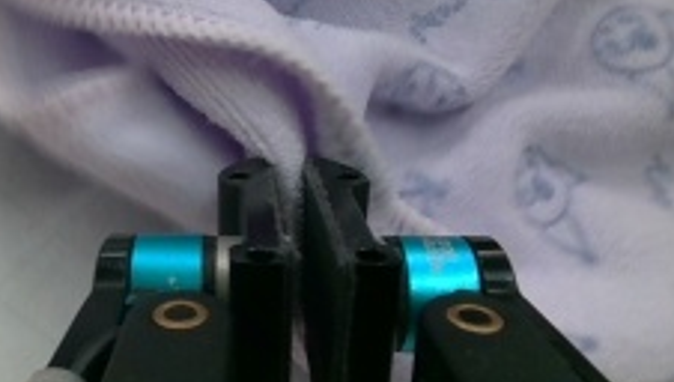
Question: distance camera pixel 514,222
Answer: 14.3 cm

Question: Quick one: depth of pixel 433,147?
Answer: 15.2 cm

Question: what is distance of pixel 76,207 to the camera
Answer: 14.2 cm

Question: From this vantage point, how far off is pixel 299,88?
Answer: 10.7 cm

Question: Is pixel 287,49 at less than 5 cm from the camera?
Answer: No

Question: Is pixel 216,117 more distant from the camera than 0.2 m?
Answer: No

